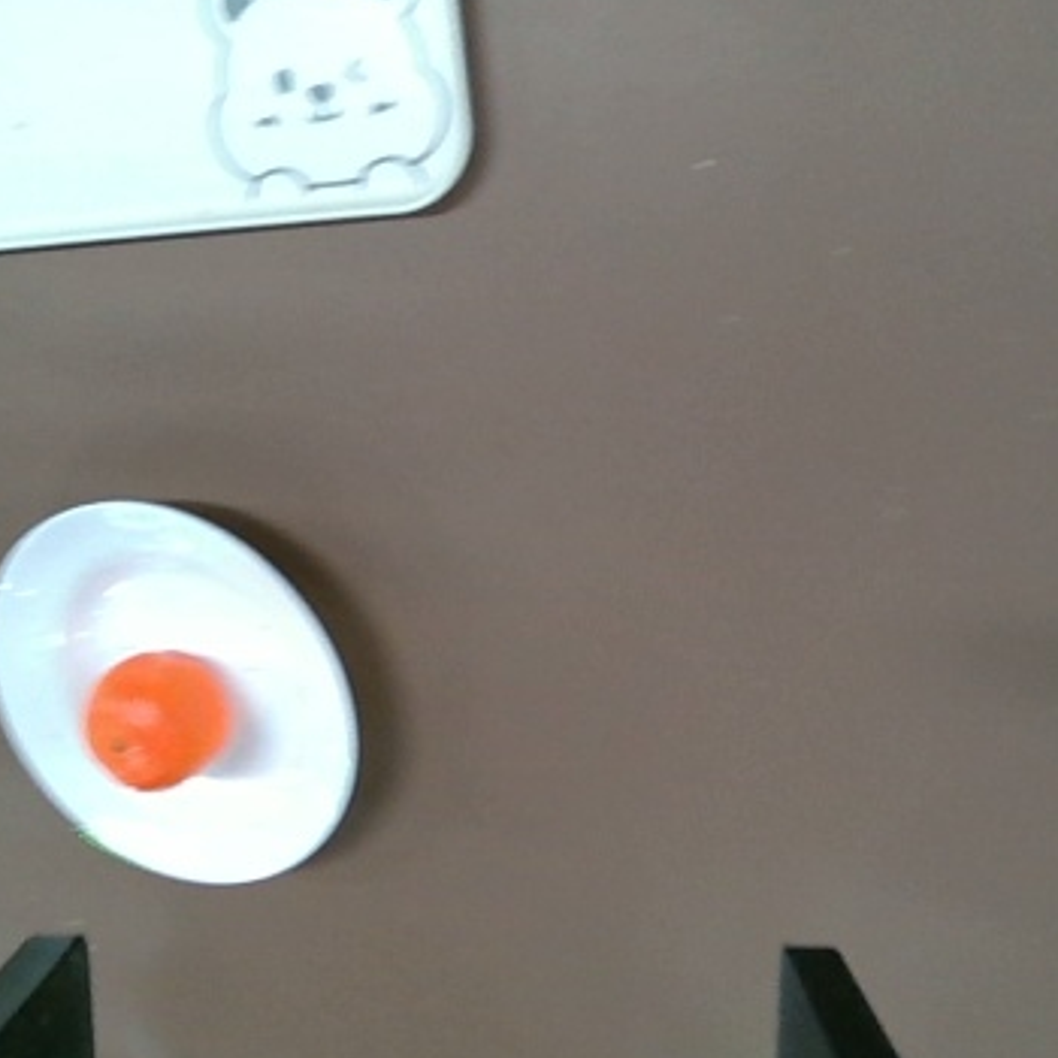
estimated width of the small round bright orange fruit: 7.5 cm
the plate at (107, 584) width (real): 22.6 cm
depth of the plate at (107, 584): 63.6 cm
